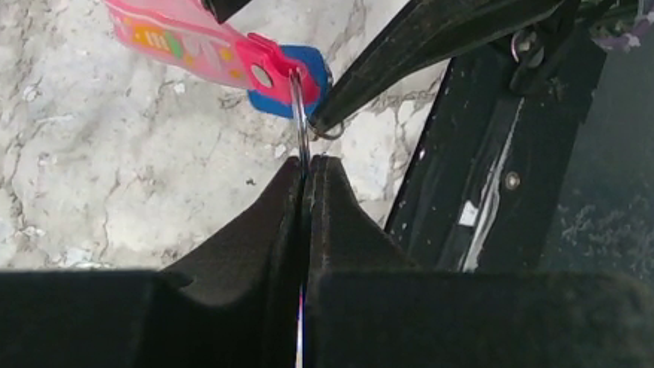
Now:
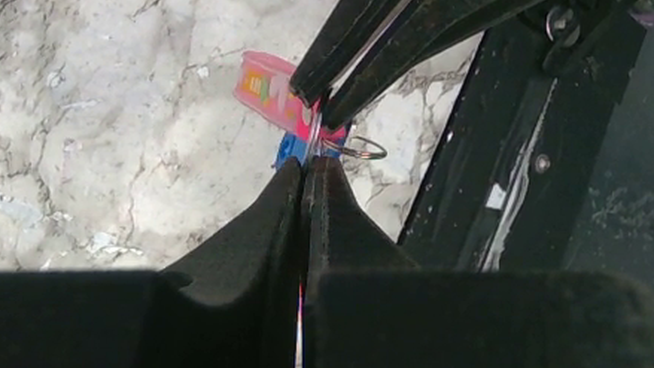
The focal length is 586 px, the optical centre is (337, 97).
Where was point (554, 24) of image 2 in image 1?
[519, 46]
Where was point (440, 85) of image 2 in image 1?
[411, 104]
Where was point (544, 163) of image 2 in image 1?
[514, 180]
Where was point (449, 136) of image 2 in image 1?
[421, 153]
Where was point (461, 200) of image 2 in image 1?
[434, 217]
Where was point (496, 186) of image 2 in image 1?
[468, 204]
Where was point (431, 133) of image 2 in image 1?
[403, 151]
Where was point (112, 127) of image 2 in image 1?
[88, 141]
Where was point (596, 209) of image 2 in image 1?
[566, 226]
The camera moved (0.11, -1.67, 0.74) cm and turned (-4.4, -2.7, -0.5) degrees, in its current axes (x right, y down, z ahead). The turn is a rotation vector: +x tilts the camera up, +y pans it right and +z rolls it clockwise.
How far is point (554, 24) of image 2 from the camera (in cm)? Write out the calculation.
Match in image 1: (519, 46)
Lens distortion: small
With the camera's turn undone = (519, 46) rotated by (4.4, 2.7, 0.5) degrees = (552, 1)
Parallax in y = 1 - 24 = -23 px
Pixels from centre = 1 - 97 = -96 px
Depth = (focal length * move down - pixels from centre * move ahead) / parallax = (586 * (-1.67) - (-96) * 0.74) / (-23) = (-978.62 - (-71.04)) / (-23) = -907.58 / (-23) = 39.5 cm
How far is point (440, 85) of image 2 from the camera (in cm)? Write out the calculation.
Match in image 1: (411, 104)
Lens distortion: small
With the camera's turn undone = (411, 104) rotated by (4.4, 2.7, 0.5) degrees = (440, 60)
Parallax in y = 60 - 85 = -25 px
Pixels from centre = 60 - 97 = -37 px
Depth = (focal length * move down - pixels from centre * move ahead) / parallax = (586 * (-1.67) - (-37) * 0.74) / (-25) = (-978.62 - (-27.38)) / (-25) = -951.24 / (-25) = 38.0 cm
